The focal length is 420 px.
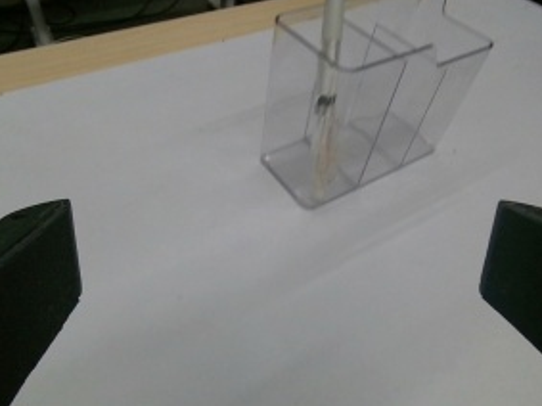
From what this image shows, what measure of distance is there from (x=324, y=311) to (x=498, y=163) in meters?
0.191

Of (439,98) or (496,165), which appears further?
(496,165)

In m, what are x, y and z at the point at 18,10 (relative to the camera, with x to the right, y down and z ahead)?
(-1.048, -0.798, 1.680)

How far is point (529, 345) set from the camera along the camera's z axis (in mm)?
223

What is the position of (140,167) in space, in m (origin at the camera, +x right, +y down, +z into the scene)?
(-0.089, -0.024, 0.280)

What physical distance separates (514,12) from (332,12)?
39.1 centimetres

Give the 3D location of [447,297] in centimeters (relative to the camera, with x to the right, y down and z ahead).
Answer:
(9.9, 5.3, 23.7)

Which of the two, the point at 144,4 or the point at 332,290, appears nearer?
the point at 332,290

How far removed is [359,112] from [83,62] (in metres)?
0.299

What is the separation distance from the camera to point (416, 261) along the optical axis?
0.250m

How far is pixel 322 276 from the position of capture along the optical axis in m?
0.238

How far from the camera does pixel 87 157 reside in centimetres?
28.1

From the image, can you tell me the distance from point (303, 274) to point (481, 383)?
10.3 centimetres

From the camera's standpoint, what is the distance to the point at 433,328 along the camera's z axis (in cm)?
22.4

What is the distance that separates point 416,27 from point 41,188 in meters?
0.270

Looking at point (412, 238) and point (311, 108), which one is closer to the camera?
point (311, 108)

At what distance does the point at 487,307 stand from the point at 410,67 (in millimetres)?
138

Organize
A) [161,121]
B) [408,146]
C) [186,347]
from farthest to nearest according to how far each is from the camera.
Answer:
[161,121], [408,146], [186,347]

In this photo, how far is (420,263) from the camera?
0.250m

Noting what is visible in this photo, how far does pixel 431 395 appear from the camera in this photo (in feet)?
0.657

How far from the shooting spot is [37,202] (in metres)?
0.252

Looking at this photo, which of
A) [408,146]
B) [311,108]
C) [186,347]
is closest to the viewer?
[186,347]

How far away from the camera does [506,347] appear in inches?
8.68
